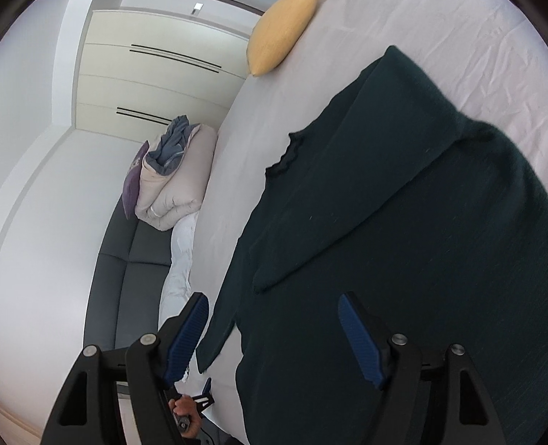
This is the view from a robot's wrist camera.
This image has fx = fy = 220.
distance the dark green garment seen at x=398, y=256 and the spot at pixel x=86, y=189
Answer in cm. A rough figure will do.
244 centimetres.

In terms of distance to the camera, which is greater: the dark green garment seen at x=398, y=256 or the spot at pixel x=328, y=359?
The spot at pixel x=328, y=359.

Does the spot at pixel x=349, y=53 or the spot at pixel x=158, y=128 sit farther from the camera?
The spot at pixel x=158, y=128.

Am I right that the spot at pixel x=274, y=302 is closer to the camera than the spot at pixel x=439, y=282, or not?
No.

